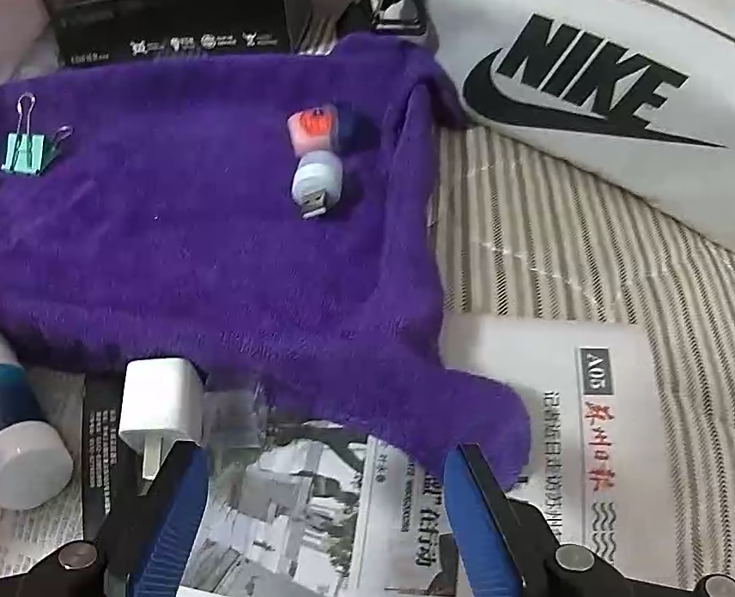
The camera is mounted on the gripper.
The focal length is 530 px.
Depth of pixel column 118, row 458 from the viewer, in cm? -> It's roughly 17 centimeters from the lens.
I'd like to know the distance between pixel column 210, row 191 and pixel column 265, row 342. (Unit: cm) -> I get 13 centimeters.
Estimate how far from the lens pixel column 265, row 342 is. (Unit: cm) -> Somewhere near 17 centimeters.
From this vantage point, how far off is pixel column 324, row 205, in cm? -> Roughly 24 centimeters from the viewpoint.
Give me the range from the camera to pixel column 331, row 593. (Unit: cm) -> I'd estimate 15 centimeters.
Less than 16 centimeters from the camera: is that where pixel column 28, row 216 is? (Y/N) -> N
